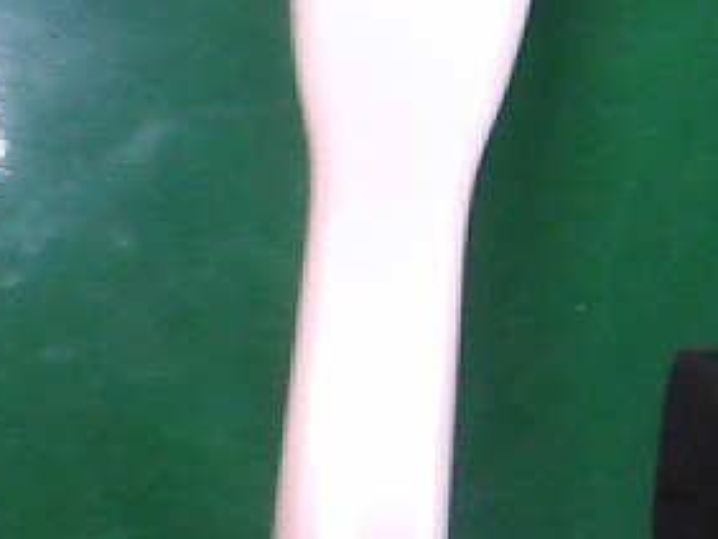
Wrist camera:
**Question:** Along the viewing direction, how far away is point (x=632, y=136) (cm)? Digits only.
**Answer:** 25.2

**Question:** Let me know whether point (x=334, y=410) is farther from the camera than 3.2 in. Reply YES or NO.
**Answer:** YES

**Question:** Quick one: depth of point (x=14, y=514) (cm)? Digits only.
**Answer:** 24.9

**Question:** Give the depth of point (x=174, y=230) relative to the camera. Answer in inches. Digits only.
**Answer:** 9.7

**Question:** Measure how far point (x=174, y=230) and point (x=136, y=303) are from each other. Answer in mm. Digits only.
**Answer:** 16

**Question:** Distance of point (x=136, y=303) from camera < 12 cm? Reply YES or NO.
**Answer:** NO

